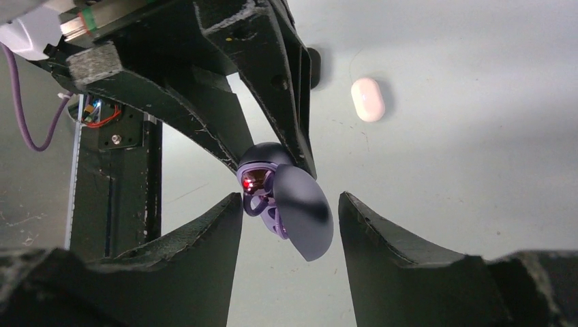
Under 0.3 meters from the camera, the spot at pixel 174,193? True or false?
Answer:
False.
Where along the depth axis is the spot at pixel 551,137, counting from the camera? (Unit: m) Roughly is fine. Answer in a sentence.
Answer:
The z-distance from the camera to the spot at pixel 551,137 is 0.39 meters.
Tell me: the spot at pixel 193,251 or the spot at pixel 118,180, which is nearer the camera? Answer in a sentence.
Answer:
Looking at the spot at pixel 193,251 and the spot at pixel 118,180, what sits nearer the lens is the spot at pixel 193,251.
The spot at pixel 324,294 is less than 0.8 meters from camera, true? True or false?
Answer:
True.
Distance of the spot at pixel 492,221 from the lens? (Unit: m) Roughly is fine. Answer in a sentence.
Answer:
The spot at pixel 492,221 appears at a camera distance of 0.37 meters.
